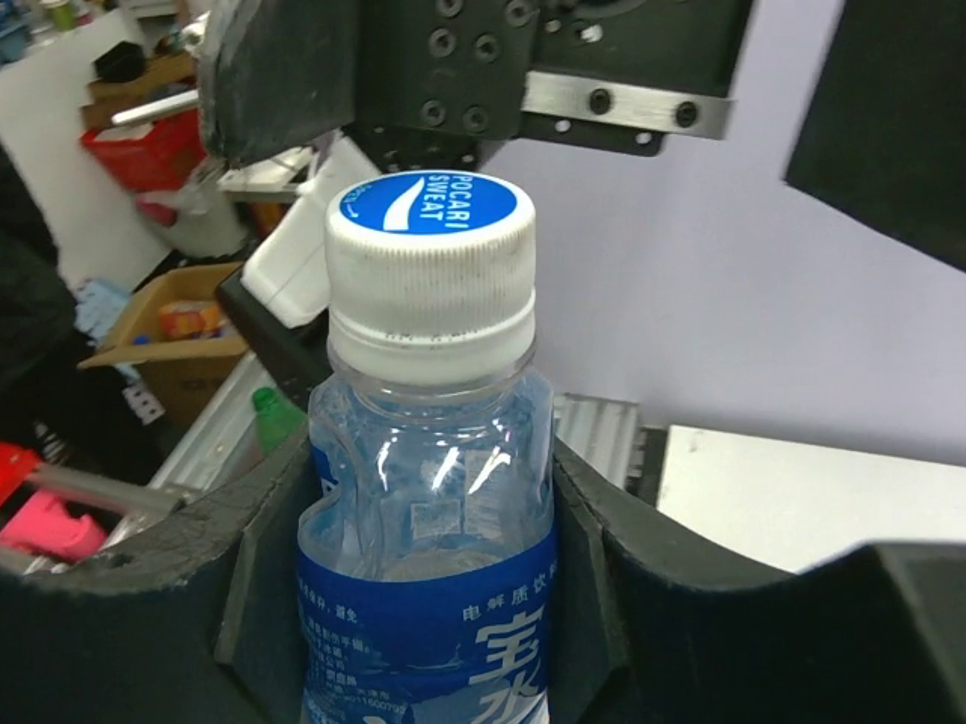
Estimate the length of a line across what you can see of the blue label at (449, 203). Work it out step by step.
Real size ≈ 2.4 cm
Edge pixels: (341, 203), (516, 203)
Size in pixels = 516 − 341 = 175 px
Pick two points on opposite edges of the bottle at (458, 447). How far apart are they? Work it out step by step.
Real size ≈ 3.7 cm
Edge pixels: (314, 447), (550, 447)
Size in pixels = 550 − 314 = 236 px
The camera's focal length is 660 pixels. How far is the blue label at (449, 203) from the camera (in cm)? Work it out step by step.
Distance = focal length × real size ÷ size in pixels = 660 × 2.4 ÷ 175 = 9.1 cm
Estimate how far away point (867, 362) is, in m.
0.635
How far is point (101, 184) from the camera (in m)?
2.382
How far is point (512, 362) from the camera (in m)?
0.091
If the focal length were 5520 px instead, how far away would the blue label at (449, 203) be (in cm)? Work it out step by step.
Distance = focal length × real size ÷ size in pixels = 5520 × 2.4 ÷ 175 = 75.7 cm
